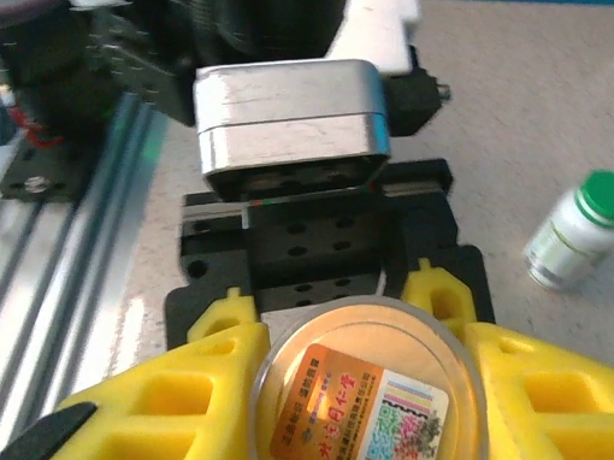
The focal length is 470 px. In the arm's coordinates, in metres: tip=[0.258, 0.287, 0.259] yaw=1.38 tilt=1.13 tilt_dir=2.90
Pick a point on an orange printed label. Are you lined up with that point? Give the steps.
Orange printed label: pixel (361, 394)
Spot straight below the gripper: (368, 350)
Gap right in the picture: about -0.003 m
Gap up in the picture: about -0.012 m
Picture right, in the arm's axes = (cos(yaw), sin(yaw)) = (cos(1.38), sin(1.38)) = (0.190, 0.982)
Picture up, in the arm's axes = (-sin(yaw), cos(yaw)) = (-0.982, 0.190)
Move = gap right * picture right + gap up * picture up = -0.003 * (0.190, 0.982) + (-0.012) * (-0.982, 0.190) = (0.011, -0.005) m
Target = tip + move = (0.258, 0.287) + (0.011, -0.005) = (0.269, 0.282) m
Length of the move = sqrt(0.011^2 + (-0.005)^2) = 0.012 m
Lined up (within 0.02 m)? 0.012 < 0.02, so yes
